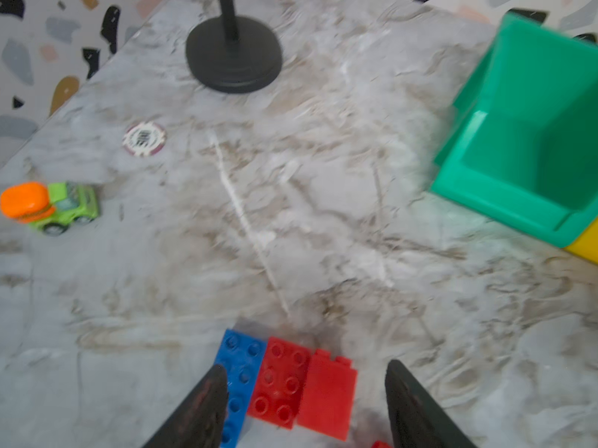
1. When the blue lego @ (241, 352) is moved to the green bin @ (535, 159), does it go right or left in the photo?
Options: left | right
right
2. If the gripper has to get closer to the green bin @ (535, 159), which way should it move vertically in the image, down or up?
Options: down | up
up
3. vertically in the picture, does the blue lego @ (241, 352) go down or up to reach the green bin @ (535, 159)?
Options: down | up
up
